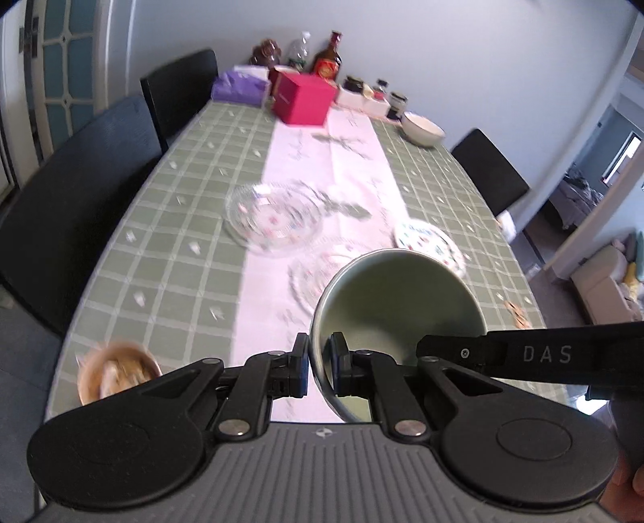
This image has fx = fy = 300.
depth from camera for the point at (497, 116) I'd say 40.2 in.
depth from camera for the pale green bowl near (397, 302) I'd say 6.8 in.
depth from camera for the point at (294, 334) I'd say 13.8 in.
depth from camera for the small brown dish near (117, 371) I'd say 7.6 in.
